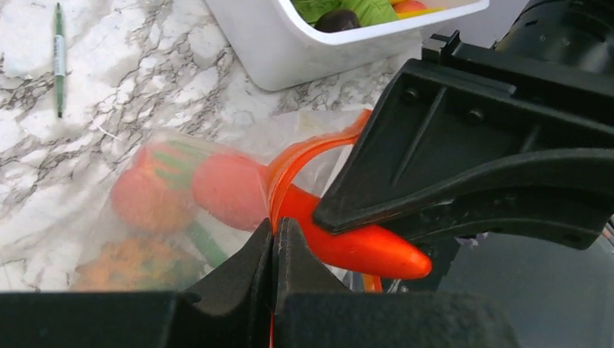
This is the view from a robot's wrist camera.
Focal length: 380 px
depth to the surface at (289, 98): 52 cm
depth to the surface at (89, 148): 37 cm
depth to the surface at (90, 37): 41 cm
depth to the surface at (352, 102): 58 cm
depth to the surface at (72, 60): 39 cm
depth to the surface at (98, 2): 43 cm
